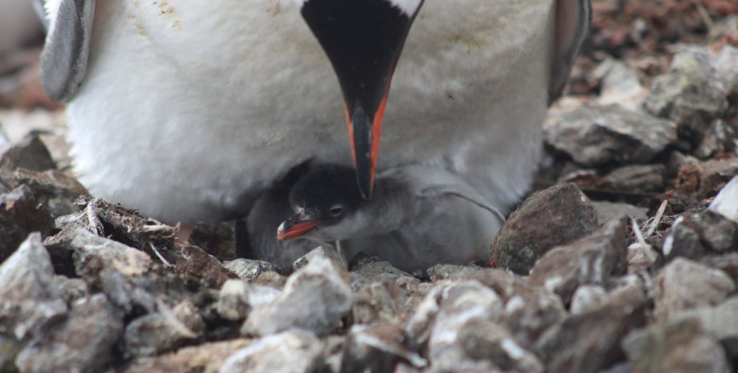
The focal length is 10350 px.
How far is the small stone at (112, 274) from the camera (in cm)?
493.6
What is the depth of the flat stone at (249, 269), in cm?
503.3
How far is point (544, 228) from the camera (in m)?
4.980
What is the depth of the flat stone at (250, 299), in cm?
492.2
